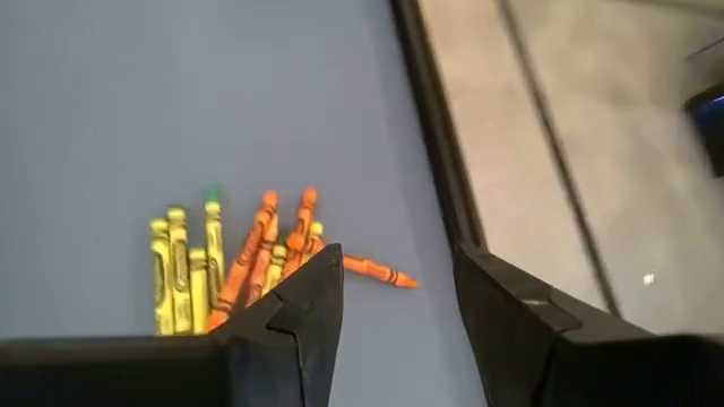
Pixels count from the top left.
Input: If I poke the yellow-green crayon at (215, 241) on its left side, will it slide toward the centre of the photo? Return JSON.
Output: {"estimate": "yes"}
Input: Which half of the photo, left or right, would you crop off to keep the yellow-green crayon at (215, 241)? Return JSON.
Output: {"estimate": "right"}
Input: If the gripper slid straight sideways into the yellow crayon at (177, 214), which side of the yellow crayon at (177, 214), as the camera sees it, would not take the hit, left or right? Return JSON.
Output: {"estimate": "left"}
